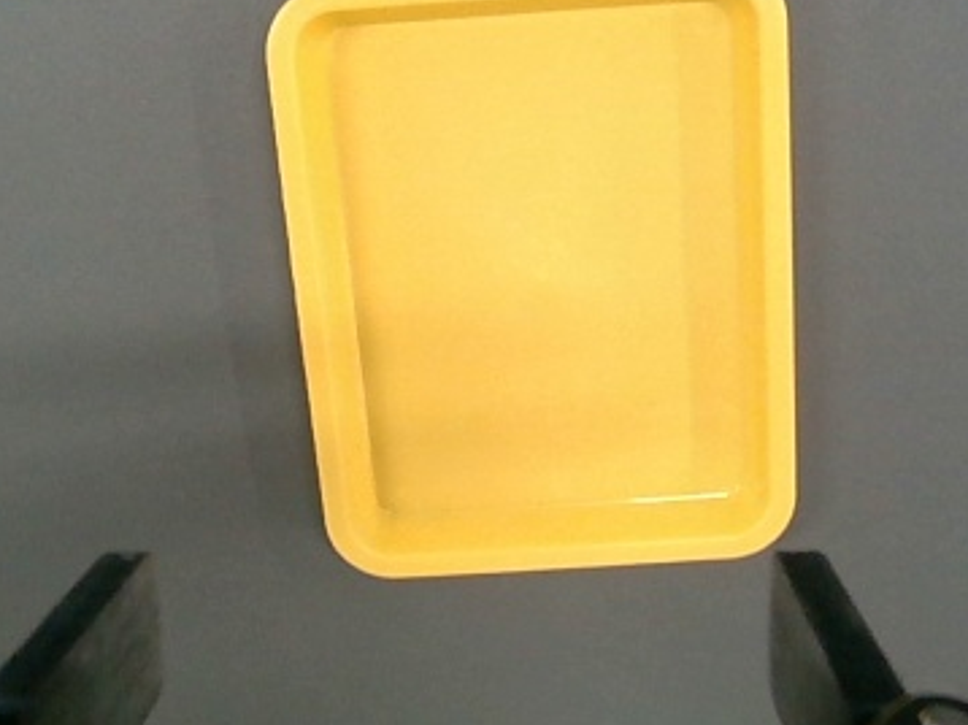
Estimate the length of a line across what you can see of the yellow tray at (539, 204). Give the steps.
Physical span ~ 26.4 cm
Edge pixels: (295, 283), (789, 252)
Apparent span = sqrt((789 - 295)**2 + (283 - 252)**2) = 495 px
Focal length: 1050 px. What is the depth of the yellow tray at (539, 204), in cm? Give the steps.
Distance = focal length * physical span / apparent span = 1050 * 26.4 / 495 = 56.0 cm
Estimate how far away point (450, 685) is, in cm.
64.6
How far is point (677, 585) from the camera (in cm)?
62.7
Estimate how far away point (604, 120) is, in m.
0.57
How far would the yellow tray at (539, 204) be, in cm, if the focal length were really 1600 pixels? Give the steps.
Distance = focal length * physical span / apparent span = 1600 * 26.4 / 495 = 85.3 cm
